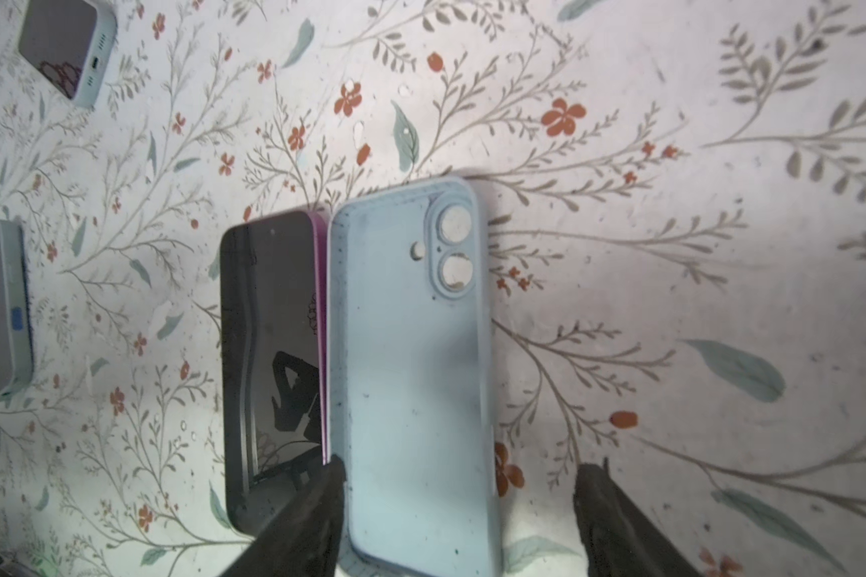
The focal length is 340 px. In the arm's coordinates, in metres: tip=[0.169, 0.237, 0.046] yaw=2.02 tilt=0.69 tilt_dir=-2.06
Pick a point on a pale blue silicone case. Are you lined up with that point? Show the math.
Pale blue silicone case: pixel (410, 399)
Going straight down, the gripper lands at: (504, 446)
Offset right in the picture ≈ -0.040 m
Offset up in the picture ≈ 0.013 m
Picture right, in the arm's axes = (cos(yaw), sin(yaw)) = (cos(2.02), sin(2.02)) = (-0.434, 0.901)
Picture up, in the arm's axes = (-sin(yaw), cos(yaw)) = (-0.901, -0.434)
Move = offset right * picture right + offset up * picture up = -0.040 * (-0.434, 0.901) + 0.013 * (-0.901, -0.434) = (0.006, -0.042) m
Goal = tip + move = (0.169, 0.237) + (0.006, -0.042) = (0.175, 0.195) m
Distance to move = sqrt(0.006^2 + (-0.042)^2) = 0.042 m
Lined up (within 0.02 m)? 0.042 >= 0.02, so no
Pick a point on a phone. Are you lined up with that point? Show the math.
Phone: pixel (66, 42)
Going straight down, the gripper lands at: (504, 446)
Offset right in the picture ≈ -0.366 m
Offset up in the picture ≈ 0.258 m
Picture right, in the arm's axes = (cos(yaw), sin(yaw)) = (cos(2.02), sin(2.02)) = (-0.434, 0.901)
Picture up, in the arm's axes = (-sin(yaw), cos(yaw)) = (-0.901, -0.434)
Move = offset right * picture right + offset up * picture up = -0.366 * (-0.434, 0.901) + 0.258 * (-0.901, -0.434) = (-0.074, -0.442) m
Goal = tip + move = (0.169, 0.237) + (-0.074, -0.442) = (0.095, -0.205) m
Distance to move = sqrt((-0.074)^2 + (-0.442)^2) = 0.448 m
Lined up (within 0.02 m)? 0.448 >= 0.02, so no
